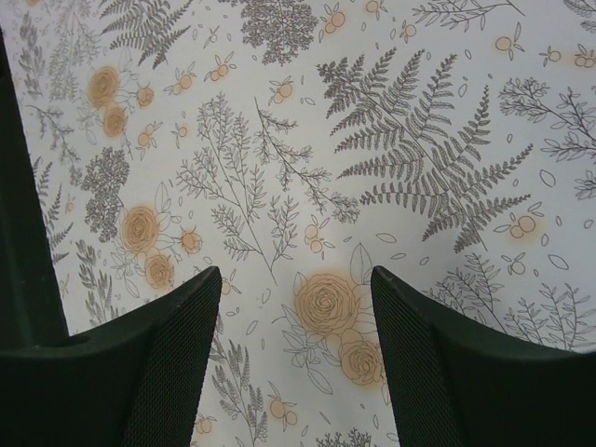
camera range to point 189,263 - 281 millimeters.
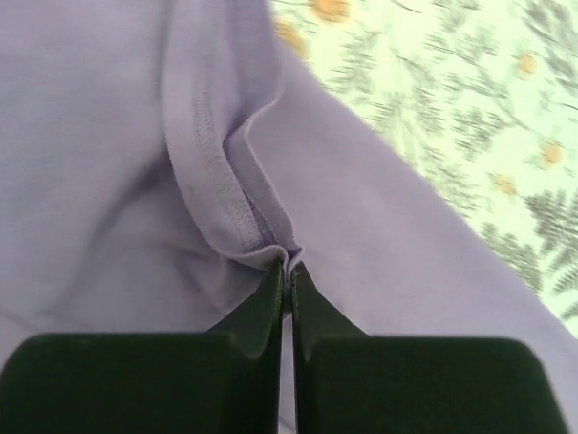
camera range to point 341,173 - 184 millimeters.
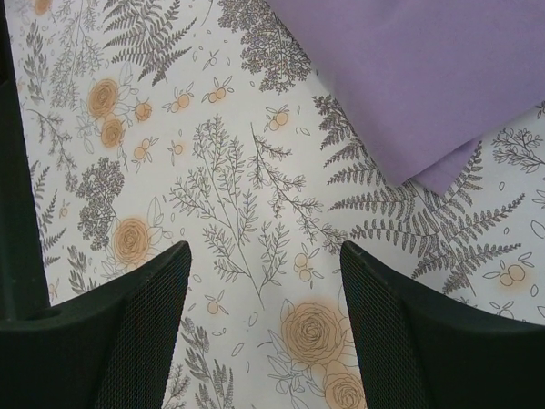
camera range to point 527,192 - 202 millimeters.
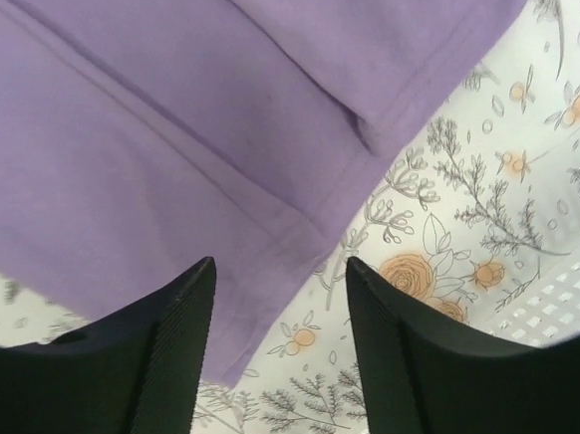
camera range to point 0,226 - 181 millimeters.
